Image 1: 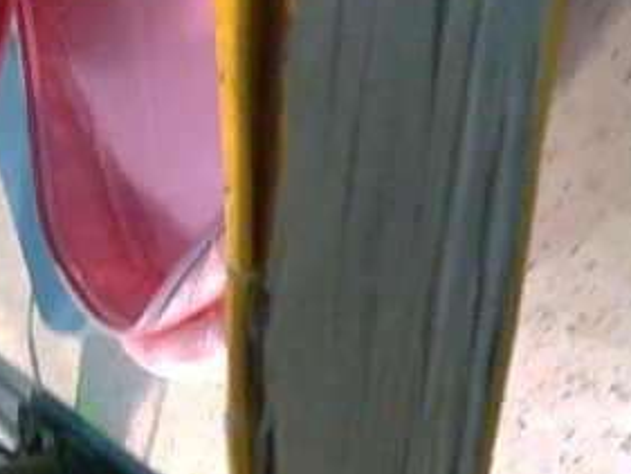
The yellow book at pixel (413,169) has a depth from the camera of 5 cm.
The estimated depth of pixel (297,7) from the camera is 4 cm.
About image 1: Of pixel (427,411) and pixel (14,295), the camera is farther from pixel (14,295).
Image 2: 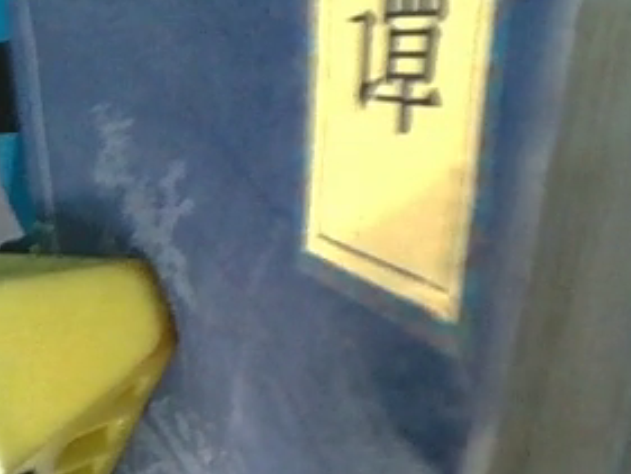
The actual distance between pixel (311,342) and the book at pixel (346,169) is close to 2 cm.
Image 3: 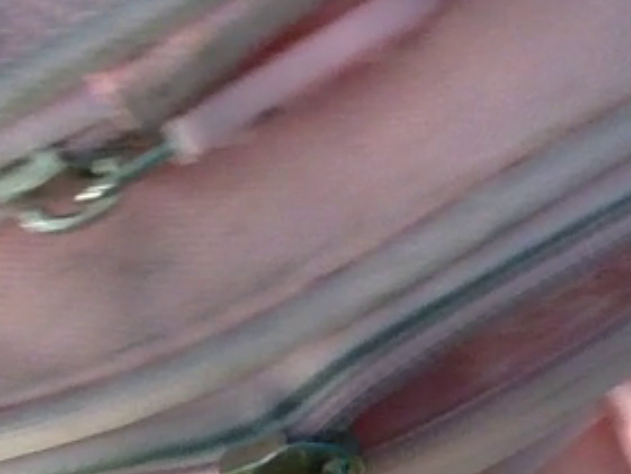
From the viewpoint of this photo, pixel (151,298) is 9 cm away.
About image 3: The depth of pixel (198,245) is 9 cm.
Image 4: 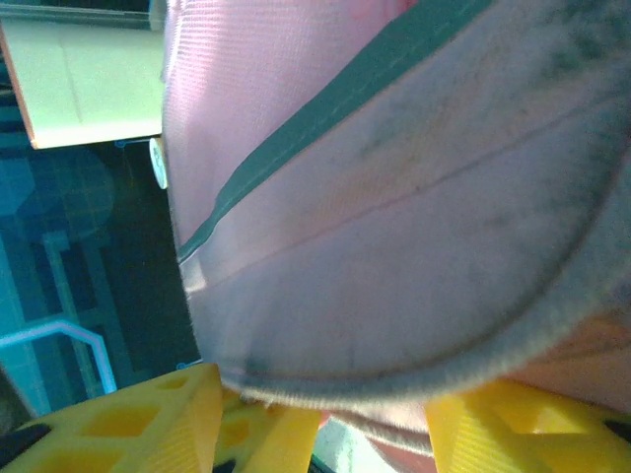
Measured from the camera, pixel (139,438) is 6 cm away.
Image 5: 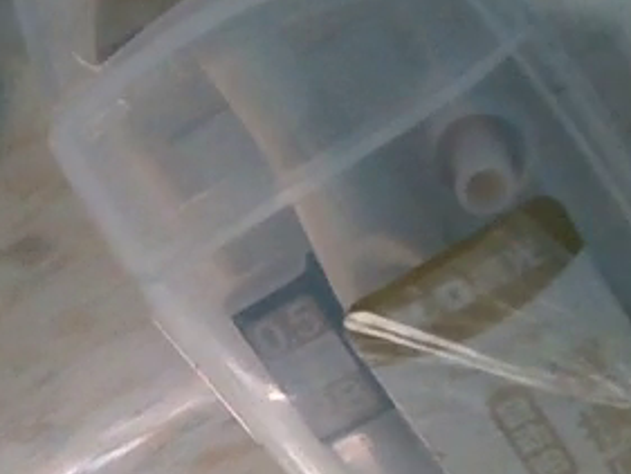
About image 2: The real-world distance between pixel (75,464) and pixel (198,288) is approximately 4 cm.
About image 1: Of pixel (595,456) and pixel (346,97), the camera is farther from pixel (595,456).
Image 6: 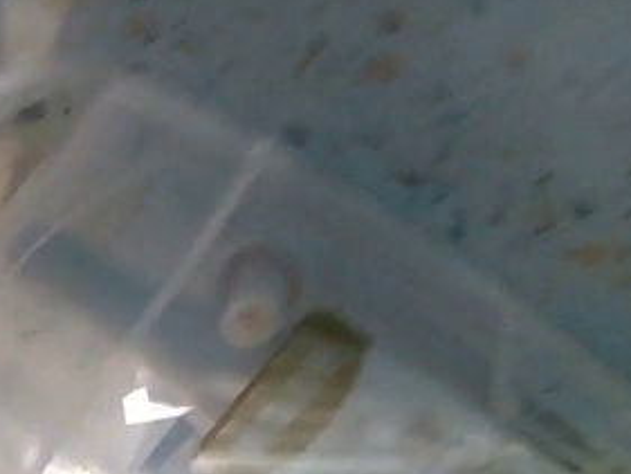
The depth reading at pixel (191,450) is 9 cm.
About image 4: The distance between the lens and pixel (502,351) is 7 cm.
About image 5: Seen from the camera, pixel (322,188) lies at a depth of 8 cm.
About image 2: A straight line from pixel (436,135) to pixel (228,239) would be 4 cm long.
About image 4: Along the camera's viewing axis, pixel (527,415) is 7 cm out.
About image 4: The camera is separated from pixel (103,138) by 46 cm.
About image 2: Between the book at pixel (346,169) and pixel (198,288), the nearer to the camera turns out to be the book at pixel (346,169).
